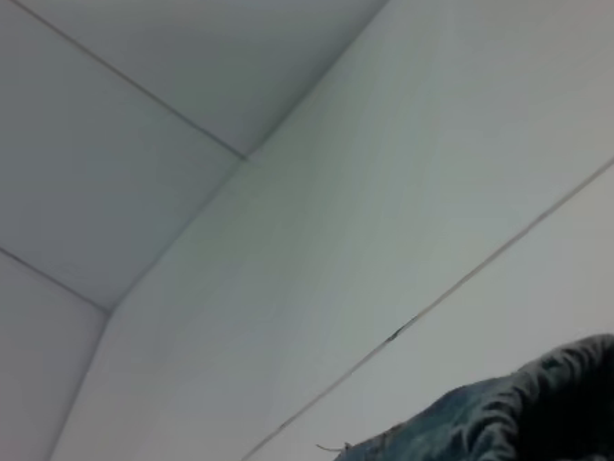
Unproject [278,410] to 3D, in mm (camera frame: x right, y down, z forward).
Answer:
(-20, 123, 576)

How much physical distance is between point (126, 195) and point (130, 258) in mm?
120

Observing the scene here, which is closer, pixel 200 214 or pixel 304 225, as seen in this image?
pixel 304 225

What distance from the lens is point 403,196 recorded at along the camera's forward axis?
58.9 cm

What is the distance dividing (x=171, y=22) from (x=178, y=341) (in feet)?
1.169

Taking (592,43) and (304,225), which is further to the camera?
(304,225)

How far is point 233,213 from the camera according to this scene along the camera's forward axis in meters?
0.969

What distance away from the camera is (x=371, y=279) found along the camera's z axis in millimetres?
562

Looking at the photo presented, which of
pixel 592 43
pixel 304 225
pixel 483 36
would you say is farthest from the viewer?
pixel 304 225

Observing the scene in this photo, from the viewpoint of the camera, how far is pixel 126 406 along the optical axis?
0.921 m

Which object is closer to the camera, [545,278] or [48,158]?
[545,278]

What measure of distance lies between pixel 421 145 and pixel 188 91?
45.5 cm

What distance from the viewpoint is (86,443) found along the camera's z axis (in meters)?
0.982

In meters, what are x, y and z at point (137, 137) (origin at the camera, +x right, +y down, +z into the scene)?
(-0.215, -0.118, 1.046)

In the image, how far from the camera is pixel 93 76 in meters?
0.994

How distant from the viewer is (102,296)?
1.252 metres

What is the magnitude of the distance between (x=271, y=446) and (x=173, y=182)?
58.9cm

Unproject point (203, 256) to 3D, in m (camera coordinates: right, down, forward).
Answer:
(-0.123, 0.030, 0.986)

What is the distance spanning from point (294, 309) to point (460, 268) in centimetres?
20.7

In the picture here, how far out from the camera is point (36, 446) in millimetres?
1096

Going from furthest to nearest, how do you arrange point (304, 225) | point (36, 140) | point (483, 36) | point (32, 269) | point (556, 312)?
point (32, 269) → point (36, 140) → point (304, 225) → point (483, 36) → point (556, 312)

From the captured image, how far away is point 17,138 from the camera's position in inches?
42.15

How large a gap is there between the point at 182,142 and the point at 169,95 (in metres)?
0.070
